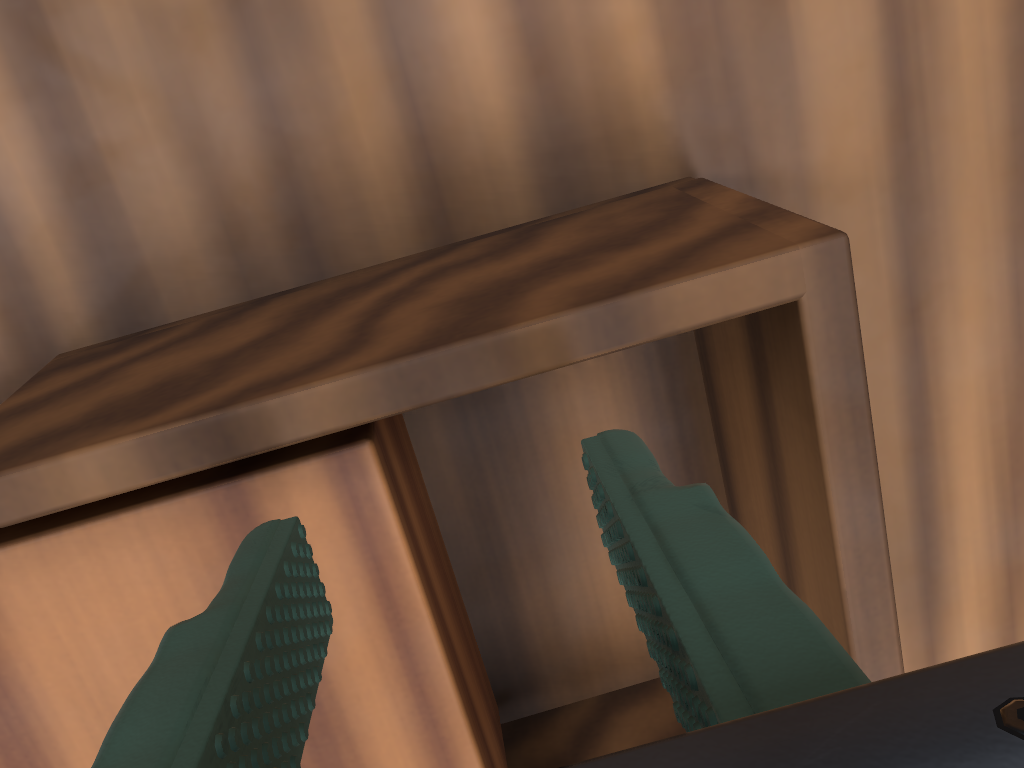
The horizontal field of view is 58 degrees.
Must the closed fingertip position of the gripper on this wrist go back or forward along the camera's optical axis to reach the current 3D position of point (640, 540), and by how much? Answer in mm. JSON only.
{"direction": "back", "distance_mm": 52}

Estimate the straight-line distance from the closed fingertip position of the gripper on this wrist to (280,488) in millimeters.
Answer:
62

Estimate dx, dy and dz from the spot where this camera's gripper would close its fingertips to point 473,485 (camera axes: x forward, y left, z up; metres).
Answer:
(0.144, 0.002, -0.007)

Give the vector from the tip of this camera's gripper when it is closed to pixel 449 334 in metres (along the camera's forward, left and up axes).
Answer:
(0.027, 0.003, 0.040)

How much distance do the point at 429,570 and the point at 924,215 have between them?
0.210m

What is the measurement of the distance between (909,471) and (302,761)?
0.245 meters

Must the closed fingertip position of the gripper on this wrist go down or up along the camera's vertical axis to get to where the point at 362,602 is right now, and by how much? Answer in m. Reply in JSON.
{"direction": "down", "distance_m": 0.027}

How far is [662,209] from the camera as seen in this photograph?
0.272 metres

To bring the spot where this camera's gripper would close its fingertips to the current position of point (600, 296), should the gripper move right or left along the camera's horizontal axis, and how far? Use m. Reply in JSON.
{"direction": "right", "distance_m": 0.031}

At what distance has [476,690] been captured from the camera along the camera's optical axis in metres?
0.296

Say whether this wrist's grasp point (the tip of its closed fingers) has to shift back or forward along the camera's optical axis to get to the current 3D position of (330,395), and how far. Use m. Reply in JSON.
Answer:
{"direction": "forward", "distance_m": 0.020}

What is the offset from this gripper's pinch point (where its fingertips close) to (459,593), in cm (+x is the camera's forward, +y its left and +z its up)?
(14.9, 0.8, -4.6)

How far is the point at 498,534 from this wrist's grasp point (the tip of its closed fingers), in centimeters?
15.4

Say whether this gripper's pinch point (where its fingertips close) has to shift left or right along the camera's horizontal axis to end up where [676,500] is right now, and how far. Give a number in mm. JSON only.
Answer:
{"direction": "right", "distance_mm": 36}

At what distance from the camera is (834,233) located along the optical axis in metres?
0.206

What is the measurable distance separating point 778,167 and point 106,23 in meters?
0.216

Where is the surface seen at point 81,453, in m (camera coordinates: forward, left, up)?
(0.201, 0.094, -0.015)

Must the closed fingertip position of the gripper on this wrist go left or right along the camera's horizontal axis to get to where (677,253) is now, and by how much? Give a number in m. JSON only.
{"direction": "right", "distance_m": 0.052}

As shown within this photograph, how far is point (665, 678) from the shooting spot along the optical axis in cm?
12.9

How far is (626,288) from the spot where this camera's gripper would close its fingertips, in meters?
0.068
